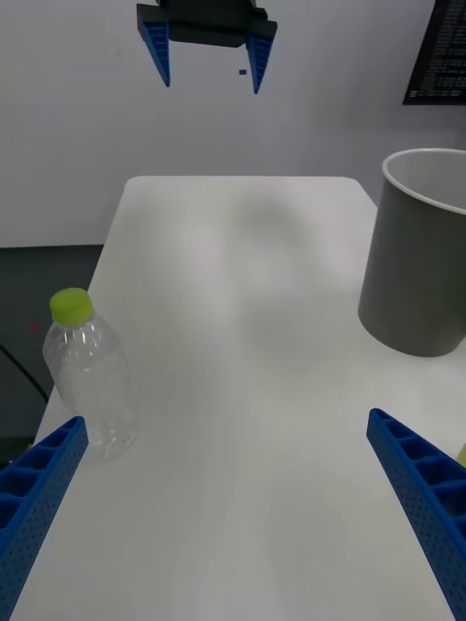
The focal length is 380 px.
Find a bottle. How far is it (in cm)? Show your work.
Position in the image: (88, 383)
Edge pixels: (54, 385), (124, 359)
Size in the image = √((124 - 54)² + (385 - 359)²) = 75 px
Physical size ≈ 6.3 cm
Distance = focal length × physical size / size in the image = 380 × 6.3 / 75 = 31.9 cm
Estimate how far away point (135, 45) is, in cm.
144.7
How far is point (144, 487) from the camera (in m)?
0.387
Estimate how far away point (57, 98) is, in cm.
153.3
